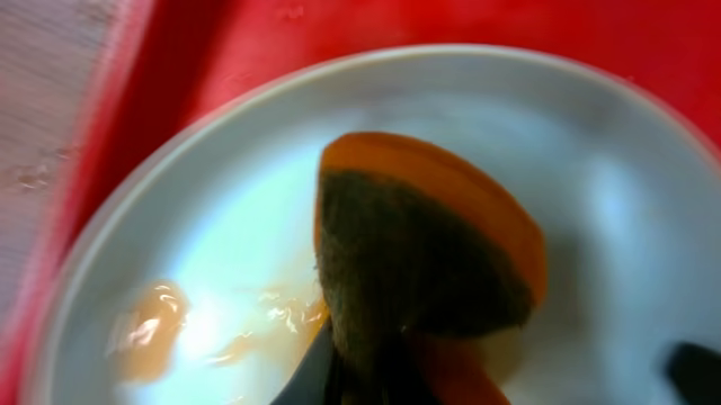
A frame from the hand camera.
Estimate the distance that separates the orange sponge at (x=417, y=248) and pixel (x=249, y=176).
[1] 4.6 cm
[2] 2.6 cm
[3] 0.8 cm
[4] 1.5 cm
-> [1]
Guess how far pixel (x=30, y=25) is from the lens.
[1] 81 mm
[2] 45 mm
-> [1]
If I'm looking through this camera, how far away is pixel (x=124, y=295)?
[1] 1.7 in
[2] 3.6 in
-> [2]
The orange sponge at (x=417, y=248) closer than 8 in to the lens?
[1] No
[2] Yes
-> [2]
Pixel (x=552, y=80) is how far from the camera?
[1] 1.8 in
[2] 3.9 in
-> [2]
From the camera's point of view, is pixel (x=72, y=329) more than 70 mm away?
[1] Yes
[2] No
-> [1]
